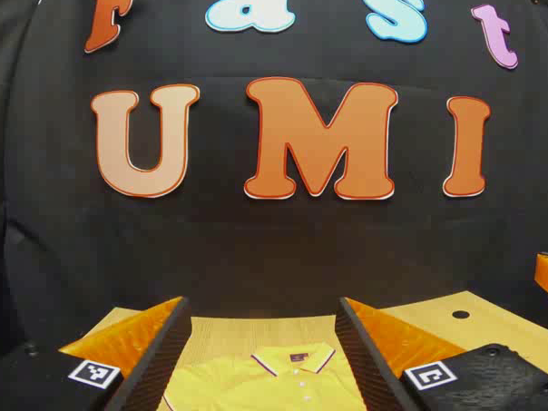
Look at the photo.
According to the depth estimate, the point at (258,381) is 50 cm from the camera.
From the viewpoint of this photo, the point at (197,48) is 64 cm away.
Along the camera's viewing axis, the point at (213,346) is 64 cm out.
